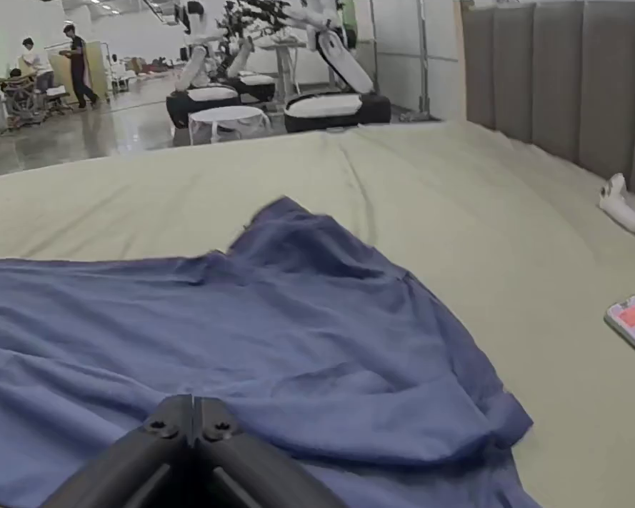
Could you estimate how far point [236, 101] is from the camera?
376.9 centimeters
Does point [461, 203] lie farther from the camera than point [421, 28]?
no
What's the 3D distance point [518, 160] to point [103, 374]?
85.2 centimeters
